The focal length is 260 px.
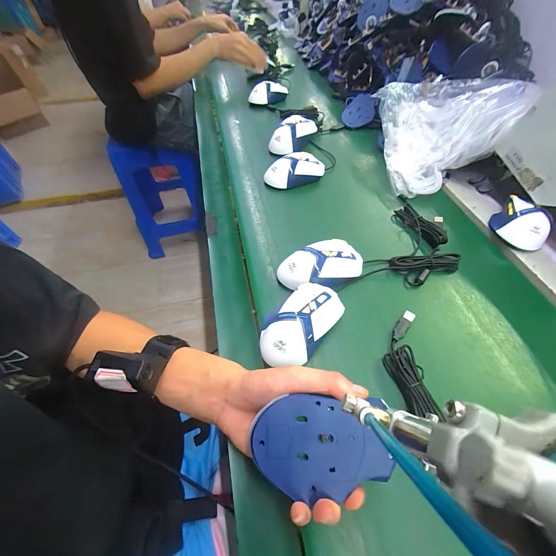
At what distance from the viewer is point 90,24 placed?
2.876 feet

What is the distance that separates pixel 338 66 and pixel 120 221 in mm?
1481

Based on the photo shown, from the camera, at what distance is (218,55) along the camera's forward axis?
89.0 cm

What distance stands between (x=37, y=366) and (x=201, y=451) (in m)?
0.27

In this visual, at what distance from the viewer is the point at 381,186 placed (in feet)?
1.81

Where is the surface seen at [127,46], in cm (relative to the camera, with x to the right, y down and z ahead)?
(-46.4, -71.4, 80.4)

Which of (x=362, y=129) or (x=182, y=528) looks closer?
(x=182, y=528)

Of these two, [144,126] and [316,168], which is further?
[144,126]

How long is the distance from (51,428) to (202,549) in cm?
27.3

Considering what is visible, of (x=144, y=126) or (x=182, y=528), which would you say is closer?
(x=182, y=528)

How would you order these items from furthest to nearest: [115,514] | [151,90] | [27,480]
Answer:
[151,90] > [115,514] > [27,480]

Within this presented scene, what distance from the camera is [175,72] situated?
909 millimetres

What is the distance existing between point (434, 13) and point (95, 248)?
185.5 cm

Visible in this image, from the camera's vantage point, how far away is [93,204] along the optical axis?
6.053ft

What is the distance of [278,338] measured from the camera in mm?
296

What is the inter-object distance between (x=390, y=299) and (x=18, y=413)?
16.44 inches

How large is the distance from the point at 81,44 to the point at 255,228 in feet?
3.66

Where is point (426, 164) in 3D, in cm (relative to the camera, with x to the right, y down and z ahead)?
(29.8, -22.8, 52.2)

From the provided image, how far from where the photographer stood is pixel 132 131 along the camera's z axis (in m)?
1.01

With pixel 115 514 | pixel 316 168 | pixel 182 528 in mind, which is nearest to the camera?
pixel 115 514

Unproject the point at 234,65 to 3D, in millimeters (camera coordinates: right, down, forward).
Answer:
(-154, -751, 918)

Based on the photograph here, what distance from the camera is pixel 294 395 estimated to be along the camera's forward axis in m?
0.22

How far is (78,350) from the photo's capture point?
29.9cm
